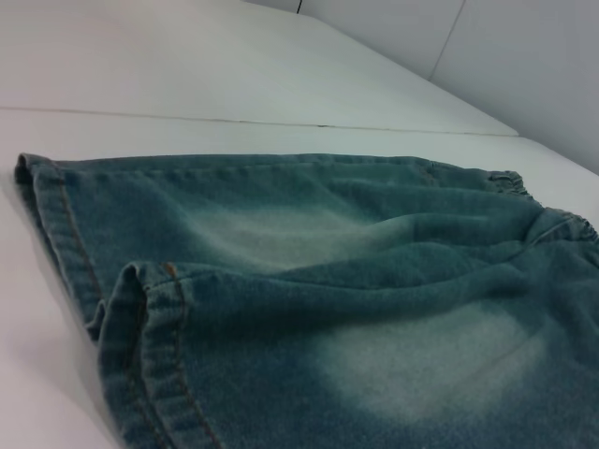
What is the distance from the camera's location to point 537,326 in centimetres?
39.9

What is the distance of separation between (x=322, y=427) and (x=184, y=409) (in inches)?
2.43

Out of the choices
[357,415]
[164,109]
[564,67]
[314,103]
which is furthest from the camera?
[564,67]

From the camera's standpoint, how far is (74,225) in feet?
1.094

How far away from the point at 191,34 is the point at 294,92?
0.204 meters

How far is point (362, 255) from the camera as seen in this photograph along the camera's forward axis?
35.6 centimetres

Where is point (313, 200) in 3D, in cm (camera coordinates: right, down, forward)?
(1.6, -2.2, 46.5)

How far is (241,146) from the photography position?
1.730 ft

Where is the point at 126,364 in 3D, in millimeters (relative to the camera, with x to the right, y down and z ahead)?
(-71, 58, 244)

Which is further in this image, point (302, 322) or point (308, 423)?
point (302, 322)

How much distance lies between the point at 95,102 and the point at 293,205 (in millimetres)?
205

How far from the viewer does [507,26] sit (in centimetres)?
101.7

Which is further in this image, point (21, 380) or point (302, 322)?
point (302, 322)

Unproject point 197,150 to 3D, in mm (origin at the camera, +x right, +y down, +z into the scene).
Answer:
(-83, -66, 487)

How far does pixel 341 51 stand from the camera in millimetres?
1092

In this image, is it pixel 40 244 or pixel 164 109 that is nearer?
pixel 40 244

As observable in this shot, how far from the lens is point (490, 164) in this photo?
2.446ft

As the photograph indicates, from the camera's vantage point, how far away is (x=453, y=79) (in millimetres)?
1101

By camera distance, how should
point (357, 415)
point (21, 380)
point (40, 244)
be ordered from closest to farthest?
point (21, 380), point (357, 415), point (40, 244)

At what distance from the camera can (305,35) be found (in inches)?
44.12

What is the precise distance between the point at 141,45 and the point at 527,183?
506 mm

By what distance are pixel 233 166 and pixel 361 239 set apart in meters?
0.129

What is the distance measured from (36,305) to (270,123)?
376mm
